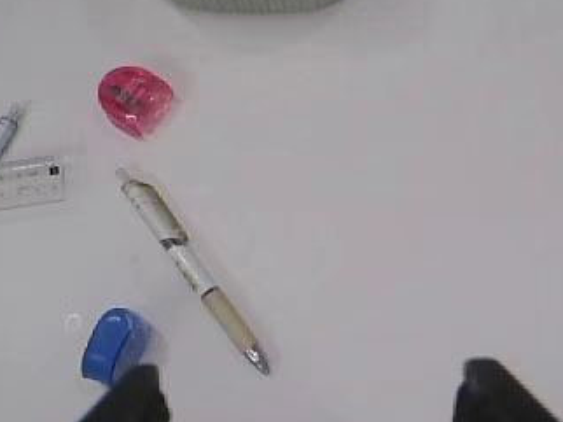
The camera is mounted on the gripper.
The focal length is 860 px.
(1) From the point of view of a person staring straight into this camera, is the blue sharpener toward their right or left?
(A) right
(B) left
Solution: (A)
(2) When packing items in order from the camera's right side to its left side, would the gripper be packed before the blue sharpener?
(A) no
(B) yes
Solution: (B)
